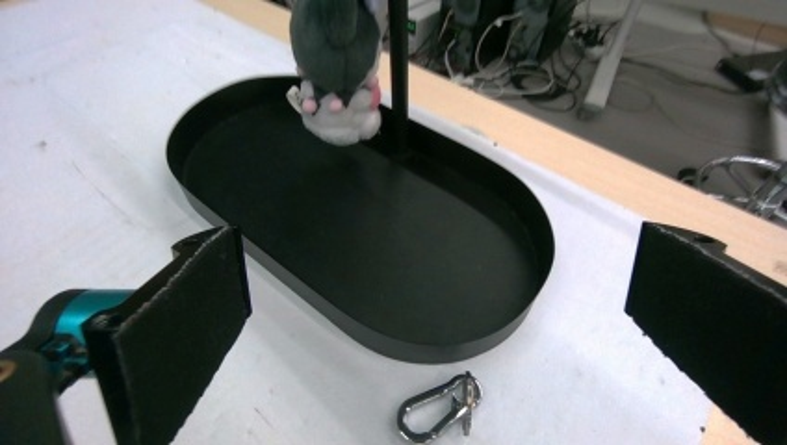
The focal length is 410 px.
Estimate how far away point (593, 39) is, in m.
1.747
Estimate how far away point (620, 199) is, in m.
0.335
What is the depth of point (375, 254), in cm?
27.1
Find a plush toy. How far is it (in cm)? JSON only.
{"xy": [335, 25], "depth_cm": 22.4}
